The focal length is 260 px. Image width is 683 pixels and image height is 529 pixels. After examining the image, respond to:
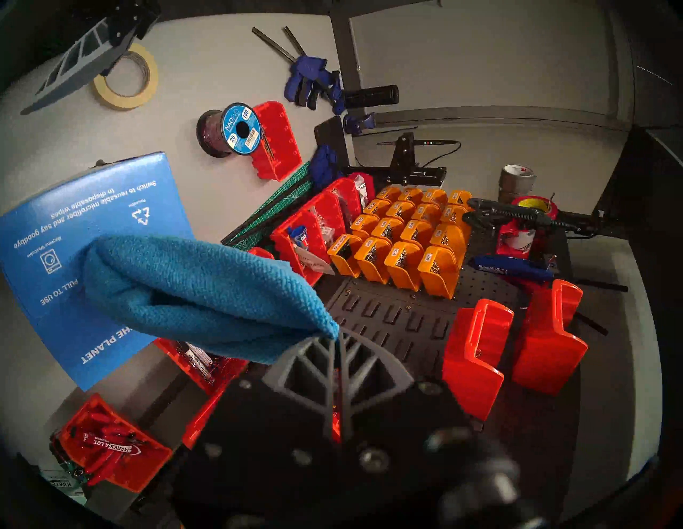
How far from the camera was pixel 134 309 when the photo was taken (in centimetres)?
14.9

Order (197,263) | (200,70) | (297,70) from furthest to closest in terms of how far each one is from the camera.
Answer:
(297,70) > (200,70) > (197,263)

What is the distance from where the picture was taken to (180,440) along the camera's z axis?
38.8cm

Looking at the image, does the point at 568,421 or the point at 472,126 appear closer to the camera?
the point at 568,421

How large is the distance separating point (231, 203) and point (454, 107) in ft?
6.916

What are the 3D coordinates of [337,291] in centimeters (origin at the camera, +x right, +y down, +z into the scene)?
(0.1, 7.2, 64.5)

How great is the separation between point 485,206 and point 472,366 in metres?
0.404

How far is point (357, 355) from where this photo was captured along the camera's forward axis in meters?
0.099

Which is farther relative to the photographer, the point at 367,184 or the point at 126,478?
the point at 367,184

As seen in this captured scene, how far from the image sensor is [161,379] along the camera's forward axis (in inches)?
19.59

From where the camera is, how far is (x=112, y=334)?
0.222 metres

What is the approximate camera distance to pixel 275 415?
0.207 feet

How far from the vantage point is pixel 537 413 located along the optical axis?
1.104 ft

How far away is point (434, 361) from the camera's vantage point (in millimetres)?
452

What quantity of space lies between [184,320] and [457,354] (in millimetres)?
293

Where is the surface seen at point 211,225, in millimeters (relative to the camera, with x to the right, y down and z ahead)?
(-274, -79, 551)

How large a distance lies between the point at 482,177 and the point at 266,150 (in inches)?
62.48

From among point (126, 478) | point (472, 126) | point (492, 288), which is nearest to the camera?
point (126, 478)

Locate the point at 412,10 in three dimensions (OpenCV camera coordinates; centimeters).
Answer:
(56.7, -189.6, 161.2)

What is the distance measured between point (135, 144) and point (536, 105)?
7.878ft

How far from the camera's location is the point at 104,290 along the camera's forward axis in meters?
0.158

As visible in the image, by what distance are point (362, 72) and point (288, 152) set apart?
2072 mm

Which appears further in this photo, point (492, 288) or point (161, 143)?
point (492, 288)
